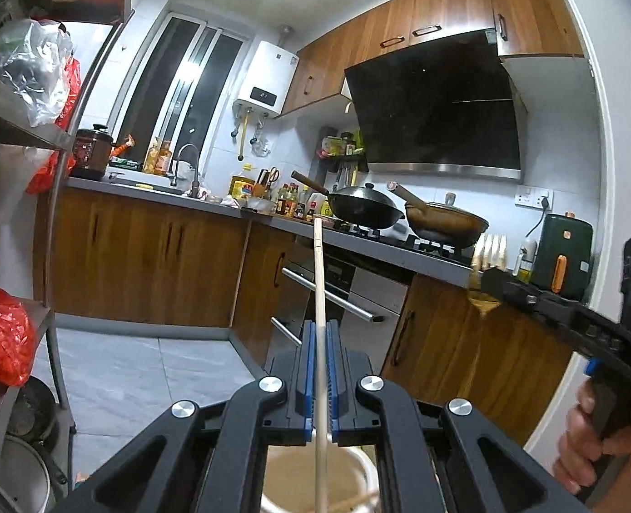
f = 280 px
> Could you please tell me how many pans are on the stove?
Two pans
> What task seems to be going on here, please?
Handling utensils over a container
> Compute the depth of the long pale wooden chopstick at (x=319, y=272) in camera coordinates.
0.155 metres.
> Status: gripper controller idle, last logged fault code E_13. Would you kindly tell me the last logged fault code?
The last logged fault code is E_13.
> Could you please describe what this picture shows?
A black gripper holds a long wooden stick above a pale container in a kitchen with wood-look cabinets, a stove and a sink, while a hand operates another gripper at the right.
